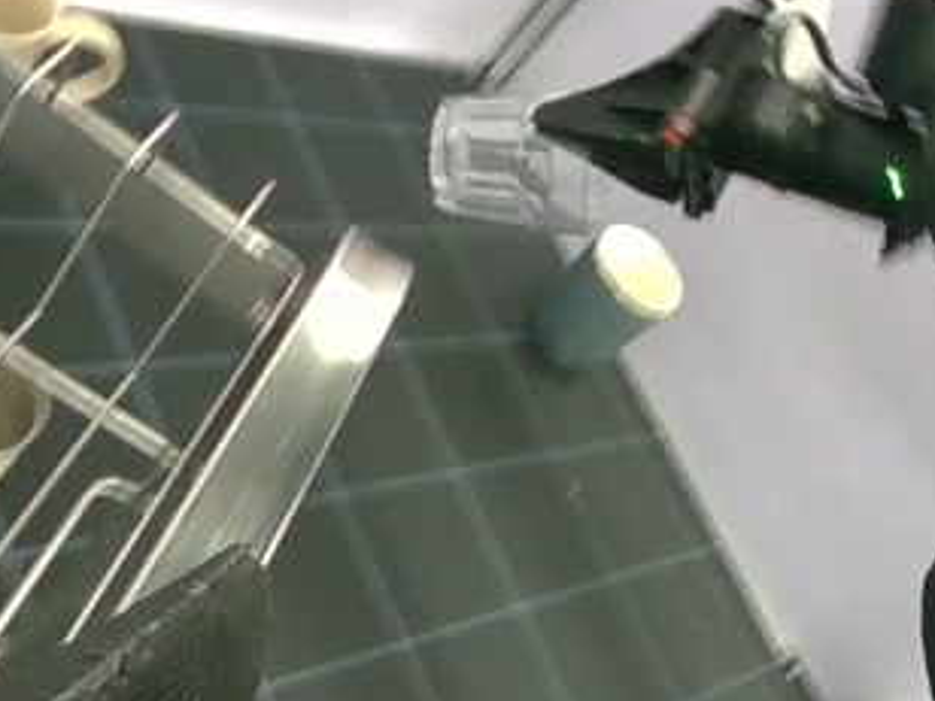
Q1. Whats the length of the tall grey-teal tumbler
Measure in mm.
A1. My estimate is 135 mm.

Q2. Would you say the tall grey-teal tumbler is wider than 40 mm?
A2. yes

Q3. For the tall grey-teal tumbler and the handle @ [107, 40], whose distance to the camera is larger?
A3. The farther one is the tall grey-teal tumbler.

